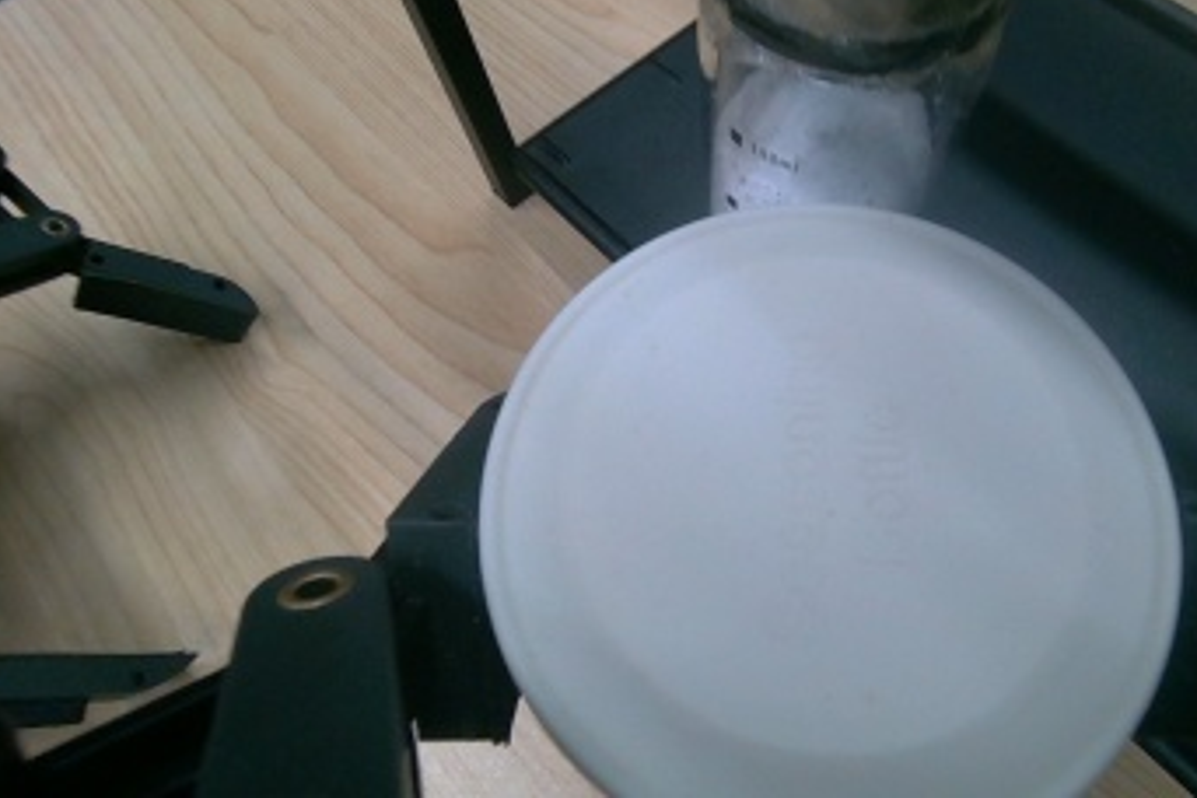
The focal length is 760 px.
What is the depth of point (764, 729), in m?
0.063
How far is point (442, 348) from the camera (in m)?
0.259
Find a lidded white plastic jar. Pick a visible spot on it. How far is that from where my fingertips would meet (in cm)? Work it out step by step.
Where the fingertips would meet: pixel (769, 422), depth ~ 11.2 cm
Lidded white plastic jar: pixel (831, 509), depth ~ 7.1 cm
Ahead = object depth - fingertip depth = 7.1 - 11.2 = -4.1 cm
Right of the fingertips ~ 0.3 cm
Down from the fingertips ~ 0.6 cm
Straight-line distance = sqrt(ahead**2 + right**2 + down**2) = sqrt((-4.1)**2 + 0.3**2 + 0.6**2) = 4.2 cm
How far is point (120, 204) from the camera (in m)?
0.287
